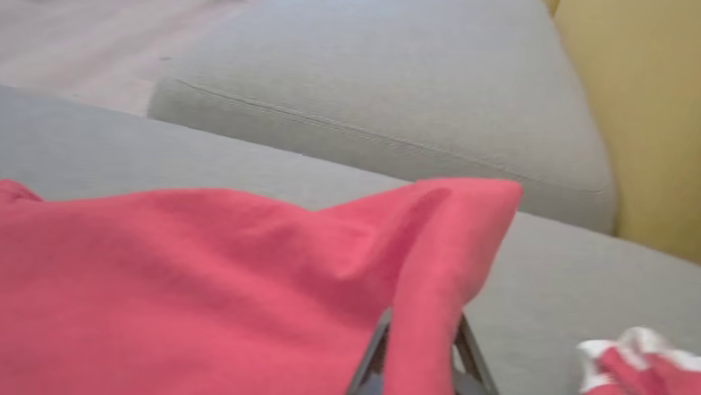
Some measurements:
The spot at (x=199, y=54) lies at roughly 553 mm from the camera.
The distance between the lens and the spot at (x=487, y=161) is 474 mm.
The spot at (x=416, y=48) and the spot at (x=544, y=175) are 253 mm apart.
